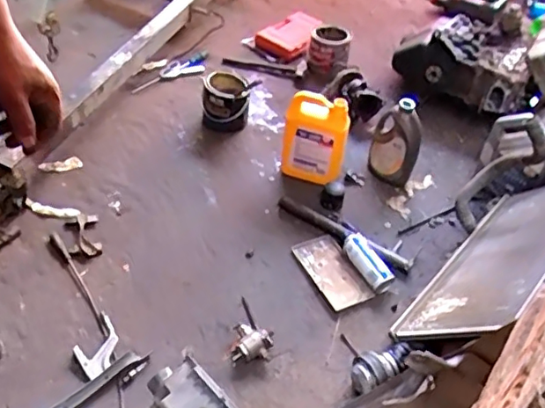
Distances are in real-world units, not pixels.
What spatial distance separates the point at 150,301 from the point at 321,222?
53.8cm

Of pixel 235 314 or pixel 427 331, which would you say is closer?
pixel 427 331

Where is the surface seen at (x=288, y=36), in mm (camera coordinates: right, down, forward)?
(62, -661, 2343)

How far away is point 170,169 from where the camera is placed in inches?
73.95

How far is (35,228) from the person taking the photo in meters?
1.640

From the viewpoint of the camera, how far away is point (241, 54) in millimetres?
2336

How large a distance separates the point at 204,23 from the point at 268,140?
0.666m

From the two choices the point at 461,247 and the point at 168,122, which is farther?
the point at 168,122

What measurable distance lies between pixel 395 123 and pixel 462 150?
1.198 feet

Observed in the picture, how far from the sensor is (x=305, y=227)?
173.8 cm

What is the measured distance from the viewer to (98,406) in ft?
4.327

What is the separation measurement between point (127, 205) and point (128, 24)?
0.923 meters

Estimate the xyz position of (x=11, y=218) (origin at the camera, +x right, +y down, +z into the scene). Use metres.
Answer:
(-0.718, 0.040, 1.633)

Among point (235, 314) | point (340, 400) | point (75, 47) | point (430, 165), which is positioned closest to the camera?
point (340, 400)

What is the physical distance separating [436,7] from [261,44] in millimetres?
795

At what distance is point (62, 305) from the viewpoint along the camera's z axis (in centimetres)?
150.0

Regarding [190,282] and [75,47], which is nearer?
[190,282]

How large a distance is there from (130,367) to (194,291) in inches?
10.67

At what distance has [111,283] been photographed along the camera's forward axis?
1.564 m

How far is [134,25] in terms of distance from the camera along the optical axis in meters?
2.297

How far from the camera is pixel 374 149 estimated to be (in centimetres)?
185.7

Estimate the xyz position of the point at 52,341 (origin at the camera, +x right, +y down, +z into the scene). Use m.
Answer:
(-0.531, 0.333, 1.427)

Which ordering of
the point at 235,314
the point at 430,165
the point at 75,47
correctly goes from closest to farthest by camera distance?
the point at 235,314, the point at 430,165, the point at 75,47
